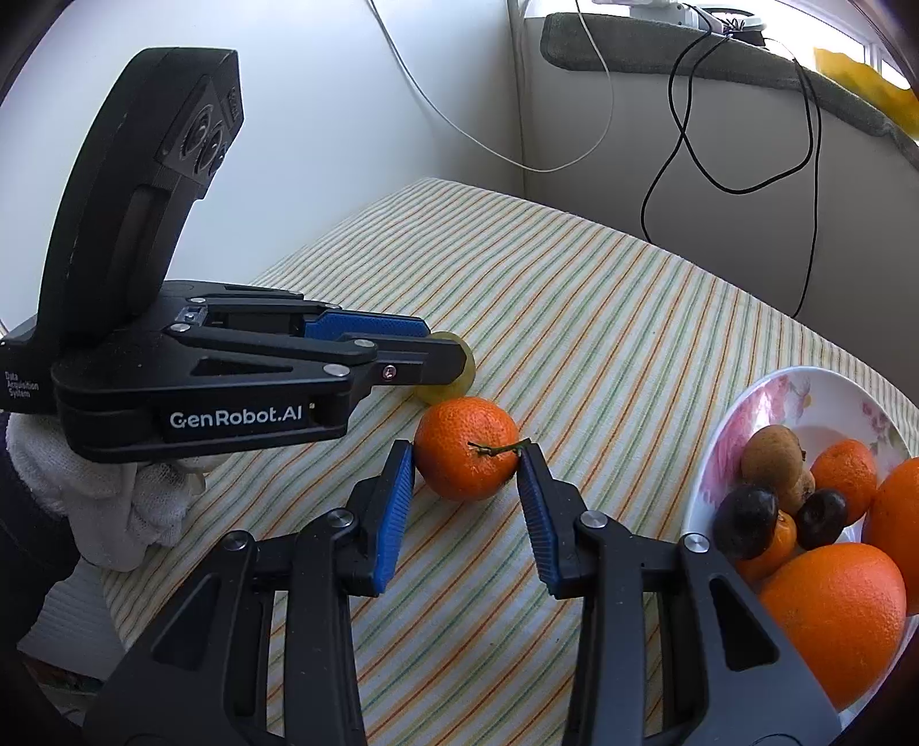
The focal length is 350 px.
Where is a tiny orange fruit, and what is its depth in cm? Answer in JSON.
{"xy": [454, 467], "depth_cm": 10.7}
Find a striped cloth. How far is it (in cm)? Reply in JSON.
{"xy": [617, 353], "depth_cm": 16.7}
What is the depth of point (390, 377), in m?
0.118
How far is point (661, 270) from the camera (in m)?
0.202
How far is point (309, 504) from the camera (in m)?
0.135
